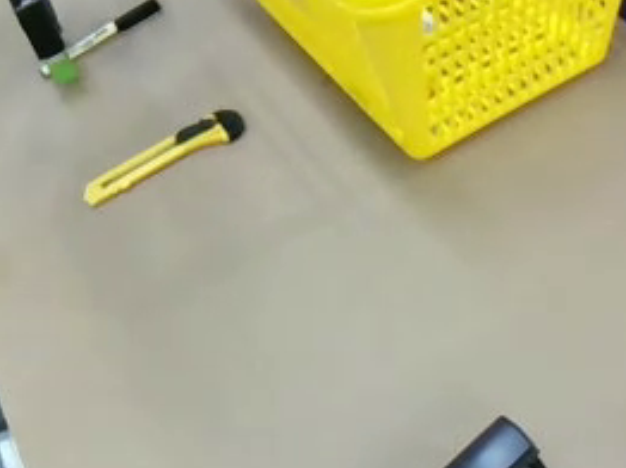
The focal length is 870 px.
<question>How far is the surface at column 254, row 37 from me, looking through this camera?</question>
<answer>795 mm</answer>
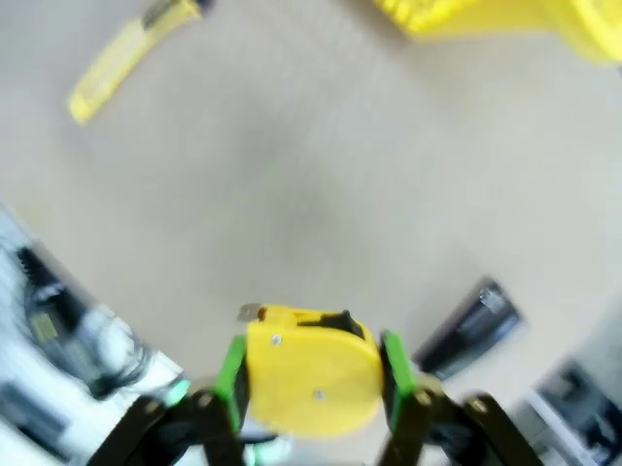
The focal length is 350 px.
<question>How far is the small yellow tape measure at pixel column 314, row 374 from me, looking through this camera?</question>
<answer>122 mm</answer>
